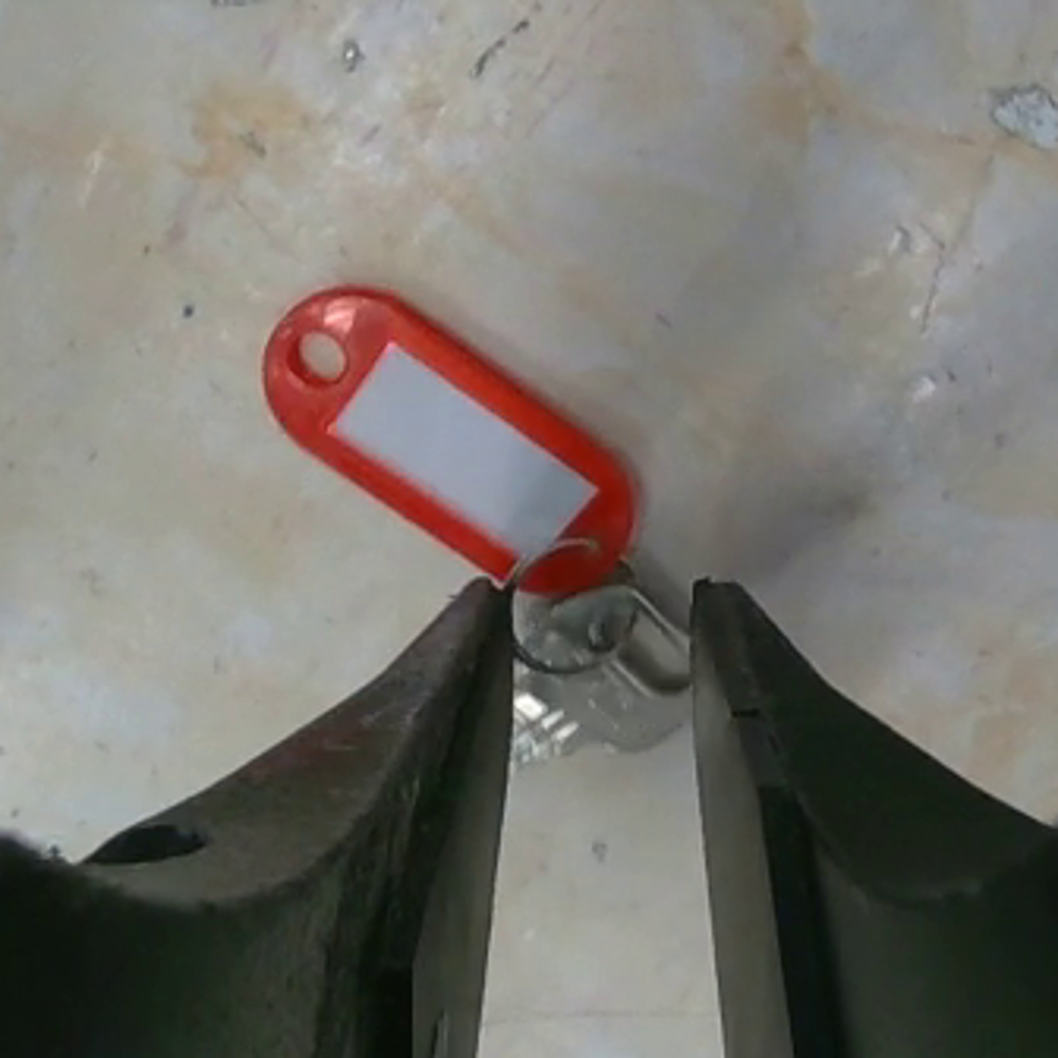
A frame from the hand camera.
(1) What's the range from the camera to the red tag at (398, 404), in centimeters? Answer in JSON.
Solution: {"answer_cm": 14.7}
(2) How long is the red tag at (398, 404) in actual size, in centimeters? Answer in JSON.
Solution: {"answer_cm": 4.9}
